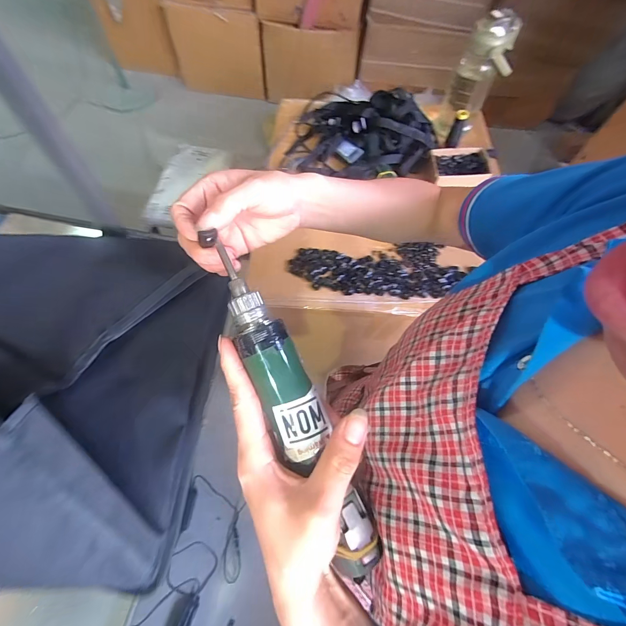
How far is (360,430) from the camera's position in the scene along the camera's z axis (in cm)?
20.3

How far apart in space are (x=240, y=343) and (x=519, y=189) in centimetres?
29.2

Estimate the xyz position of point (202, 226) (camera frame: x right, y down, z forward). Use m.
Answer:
(-0.082, -0.064, 0.236)

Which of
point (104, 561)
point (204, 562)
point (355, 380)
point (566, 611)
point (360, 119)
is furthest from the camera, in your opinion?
point (204, 562)

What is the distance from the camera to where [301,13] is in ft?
5.876

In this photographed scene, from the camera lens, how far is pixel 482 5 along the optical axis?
5.612ft

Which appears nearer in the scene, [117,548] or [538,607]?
[538,607]

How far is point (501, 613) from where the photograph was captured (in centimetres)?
15.3

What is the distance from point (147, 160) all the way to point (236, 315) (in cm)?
225.6

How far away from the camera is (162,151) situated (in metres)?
2.056

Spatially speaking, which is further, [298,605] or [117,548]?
[117,548]

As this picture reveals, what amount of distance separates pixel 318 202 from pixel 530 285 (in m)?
0.194

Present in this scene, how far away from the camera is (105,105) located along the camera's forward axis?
2059mm

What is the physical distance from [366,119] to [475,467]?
84.5cm

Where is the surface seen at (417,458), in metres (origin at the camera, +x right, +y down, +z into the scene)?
(0.067, 0.093, 0.213)

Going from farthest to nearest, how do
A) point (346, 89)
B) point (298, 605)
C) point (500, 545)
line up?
point (346, 89) > point (298, 605) > point (500, 545)

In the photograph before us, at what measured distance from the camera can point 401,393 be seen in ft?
0.807

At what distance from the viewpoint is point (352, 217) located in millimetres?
357

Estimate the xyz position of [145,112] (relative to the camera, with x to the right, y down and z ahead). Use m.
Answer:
(-1.093, -1.310, 2.041)

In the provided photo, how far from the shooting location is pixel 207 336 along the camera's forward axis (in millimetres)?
305

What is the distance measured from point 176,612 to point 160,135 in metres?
2.422

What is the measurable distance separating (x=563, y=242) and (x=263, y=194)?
0.232 m

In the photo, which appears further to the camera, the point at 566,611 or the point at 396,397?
the point at 396,397
